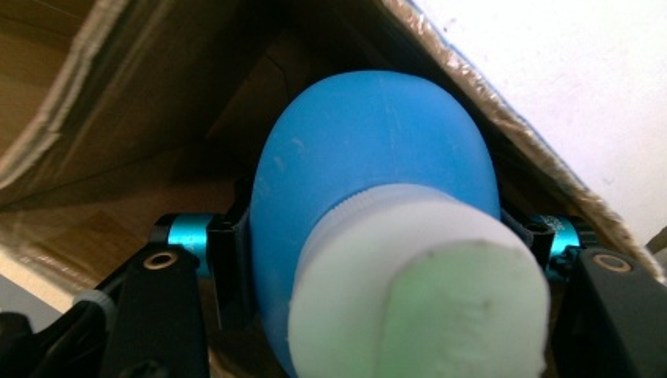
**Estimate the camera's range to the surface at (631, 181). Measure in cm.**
24.1 cm

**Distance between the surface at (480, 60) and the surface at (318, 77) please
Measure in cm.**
10.8 cm

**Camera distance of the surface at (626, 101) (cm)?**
22.9 cm

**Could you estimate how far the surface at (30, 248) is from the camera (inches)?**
3.1 in

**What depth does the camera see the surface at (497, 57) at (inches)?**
8.8 in

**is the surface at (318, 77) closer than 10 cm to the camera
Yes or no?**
no

